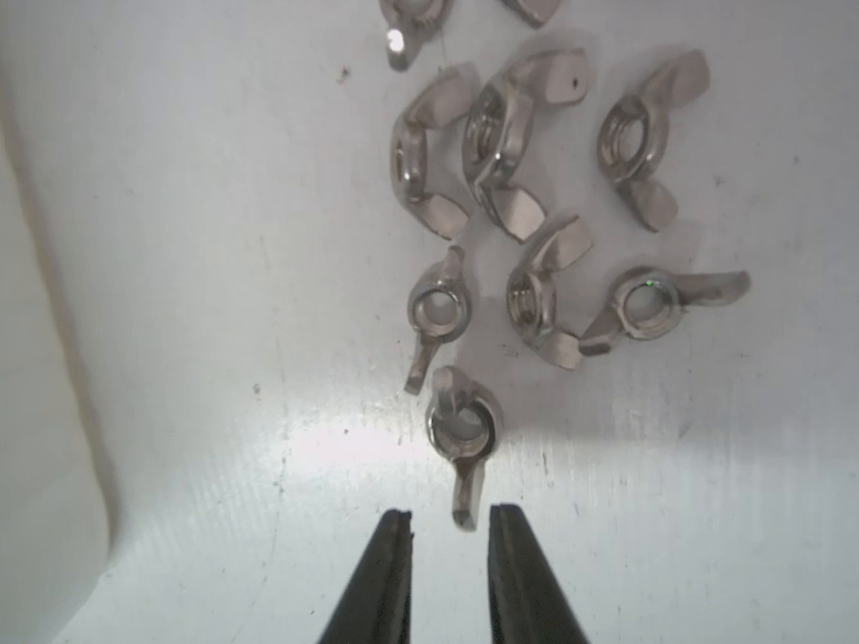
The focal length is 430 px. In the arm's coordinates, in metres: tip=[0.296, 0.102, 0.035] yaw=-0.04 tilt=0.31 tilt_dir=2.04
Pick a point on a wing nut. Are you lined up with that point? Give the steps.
Wing nut: pixel (463, 431)
Going straight down, the gripper lands at: (435, 457)
Error right in the picture ≈ 0.007 m
Error up in the picture ≈ 0.009 m
Picture right, in the arm's axes = (cos(yaw), sin(yaw)) = (cos(-0.04), sin(-0.04)) = (0.999, -0.040)
Picture up, in the arm's axes = (-sin(yaw), cos(yaw)) = (0.040, 0.999)
Move = error right × picture right + error up × picture up = 0.007 × (0.999, -0.040) + 0.009 × (0.040, 0.999) = (0.007, 0.009) m
Target = tip + move = (0.296, 0.102) + (0.007, 0.009) = (0.303, 0.111) m
Distance to move = √(0.007² + 0.009²) = 0.011 m
Lined up (within 0.02 m)? 0.011 < 0.02, so yes
